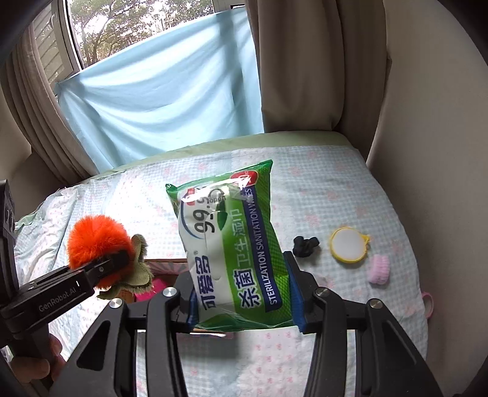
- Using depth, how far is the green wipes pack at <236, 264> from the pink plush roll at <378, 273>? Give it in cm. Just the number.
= 46.2
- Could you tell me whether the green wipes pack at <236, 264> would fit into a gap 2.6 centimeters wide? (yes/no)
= no
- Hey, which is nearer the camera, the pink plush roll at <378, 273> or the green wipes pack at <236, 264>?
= green wipes pack
